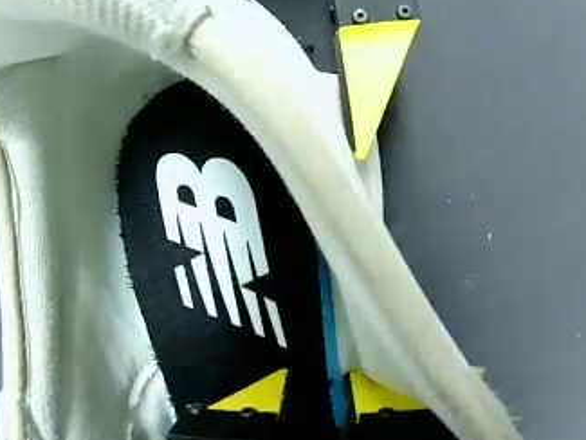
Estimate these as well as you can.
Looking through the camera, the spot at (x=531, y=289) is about 4.5 inches away.
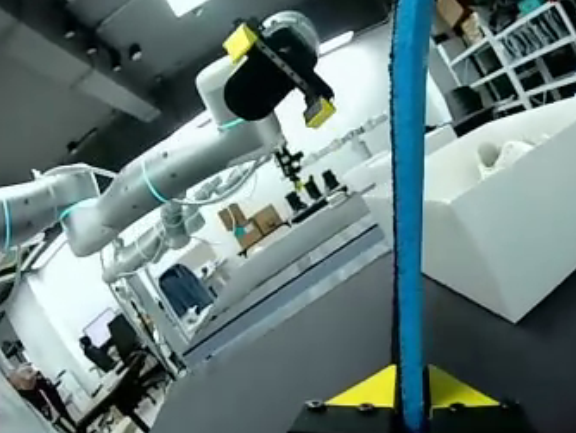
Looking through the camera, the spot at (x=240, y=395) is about 22.0 inches away.
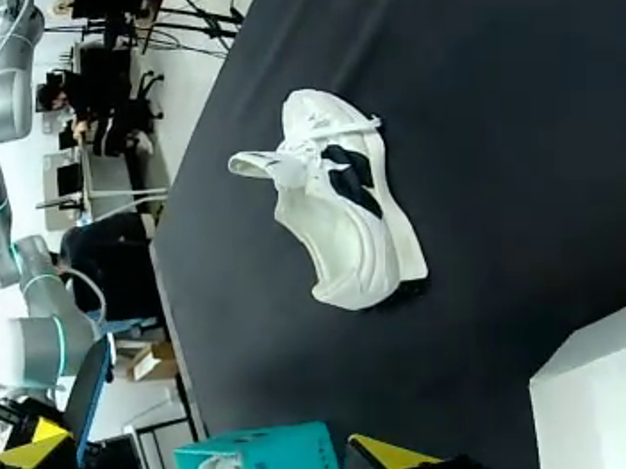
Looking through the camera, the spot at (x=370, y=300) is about 14.5 inches away.
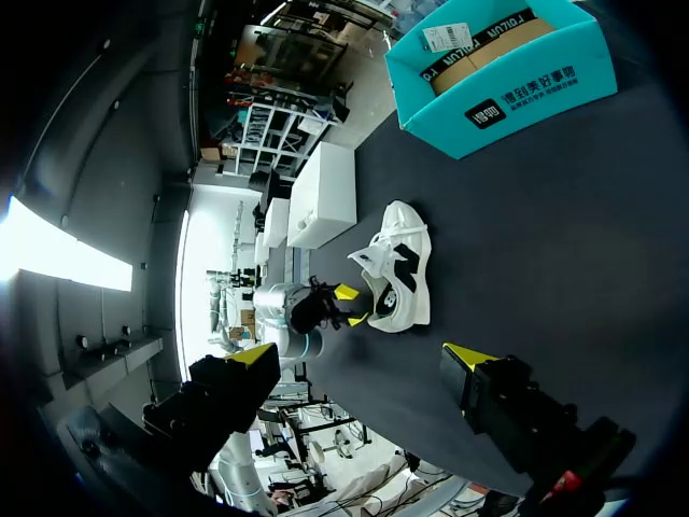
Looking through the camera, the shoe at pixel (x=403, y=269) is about 17.3 inches away.
